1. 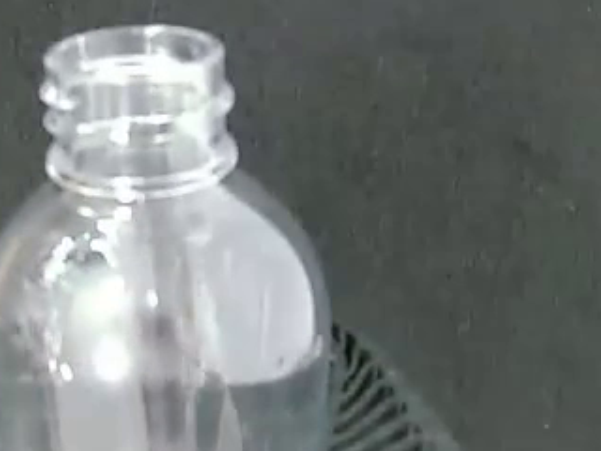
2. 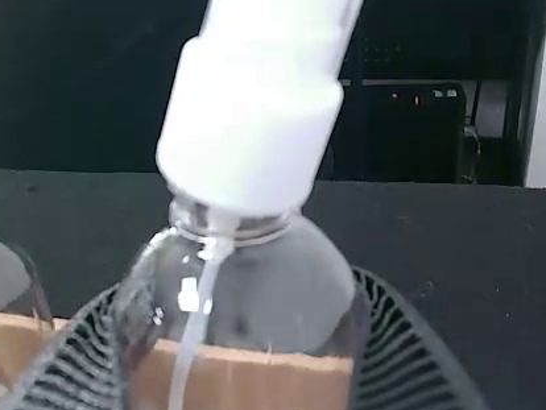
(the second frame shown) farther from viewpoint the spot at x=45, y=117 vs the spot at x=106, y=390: spot at x=45, y=117
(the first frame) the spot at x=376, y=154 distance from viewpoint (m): 0.251
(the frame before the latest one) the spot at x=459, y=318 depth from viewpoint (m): 0.256
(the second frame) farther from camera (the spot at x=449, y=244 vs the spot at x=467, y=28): spot at x=467, y=28
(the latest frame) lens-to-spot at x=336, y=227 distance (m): 0.294
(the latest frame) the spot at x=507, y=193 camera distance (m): 0.303
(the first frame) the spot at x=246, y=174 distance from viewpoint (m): 0.239
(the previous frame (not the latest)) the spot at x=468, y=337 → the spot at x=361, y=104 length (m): 0.075
